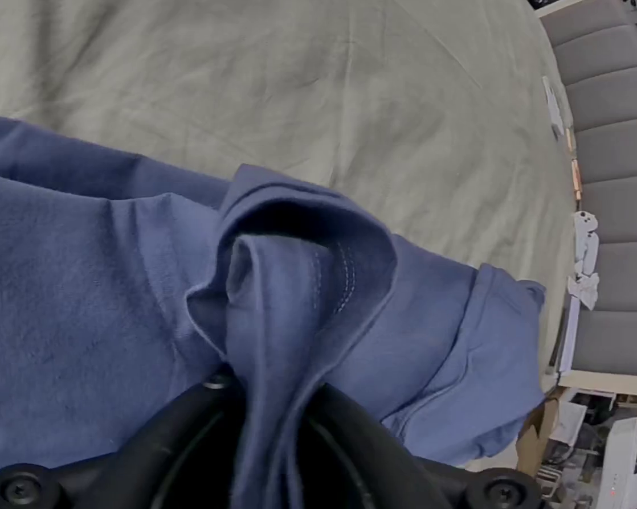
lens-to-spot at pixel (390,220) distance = 6.9 inches.
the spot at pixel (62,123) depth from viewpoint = 3.2 inches.
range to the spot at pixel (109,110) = 3.5 inches.
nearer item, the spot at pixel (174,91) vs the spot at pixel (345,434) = The spot at pixel (345,434).
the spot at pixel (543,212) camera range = 16.3 inches.
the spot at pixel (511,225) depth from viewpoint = 12.2 inches.
